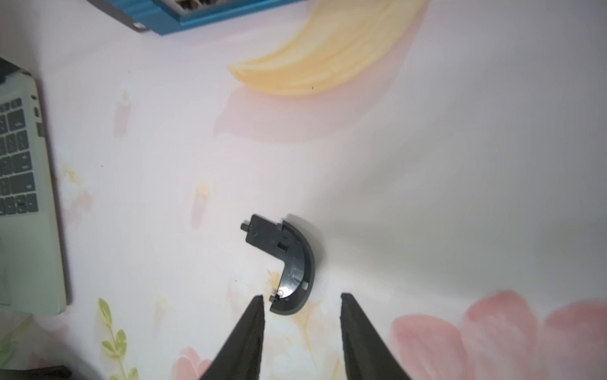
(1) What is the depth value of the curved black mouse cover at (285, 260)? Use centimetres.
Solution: 13.9 centimetres.
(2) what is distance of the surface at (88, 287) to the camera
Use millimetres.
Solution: Somewhere near 202 millimetres.
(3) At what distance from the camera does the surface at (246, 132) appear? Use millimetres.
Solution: Approximately 145 millimetres.
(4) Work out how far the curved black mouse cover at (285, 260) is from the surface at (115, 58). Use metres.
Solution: 0.206 metres
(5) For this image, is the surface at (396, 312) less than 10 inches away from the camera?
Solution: Yes.
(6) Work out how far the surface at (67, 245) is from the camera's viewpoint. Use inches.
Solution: About 8.2 inches from the camera.
